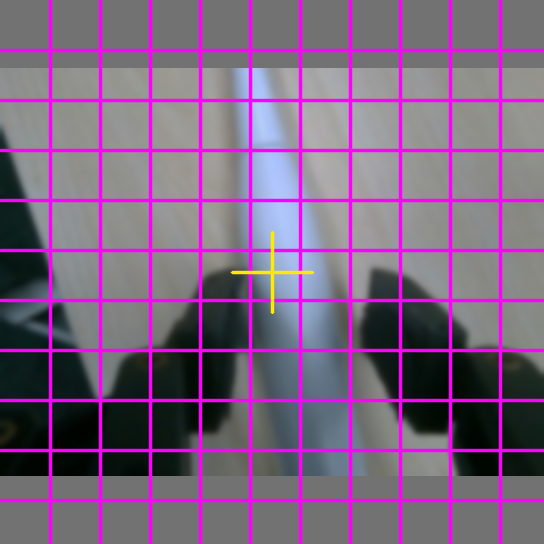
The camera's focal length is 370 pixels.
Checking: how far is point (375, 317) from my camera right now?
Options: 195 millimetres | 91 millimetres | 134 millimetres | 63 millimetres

91 millimetres

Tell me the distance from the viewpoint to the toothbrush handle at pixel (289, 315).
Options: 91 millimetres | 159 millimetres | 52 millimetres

91 millimetres

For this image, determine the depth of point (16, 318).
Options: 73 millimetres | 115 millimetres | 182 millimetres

182 millimetres

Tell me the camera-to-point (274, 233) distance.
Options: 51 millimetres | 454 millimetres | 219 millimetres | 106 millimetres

106 millimetres

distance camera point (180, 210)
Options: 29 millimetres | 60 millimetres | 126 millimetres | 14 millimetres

126 millimetres

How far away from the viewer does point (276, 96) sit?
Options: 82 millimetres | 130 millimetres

130 millimetres

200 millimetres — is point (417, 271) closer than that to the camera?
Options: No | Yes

Yes

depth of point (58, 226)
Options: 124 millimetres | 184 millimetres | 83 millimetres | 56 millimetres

124 millimetres

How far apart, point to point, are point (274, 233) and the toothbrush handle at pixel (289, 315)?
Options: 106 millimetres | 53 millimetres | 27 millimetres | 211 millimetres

27 millimetres

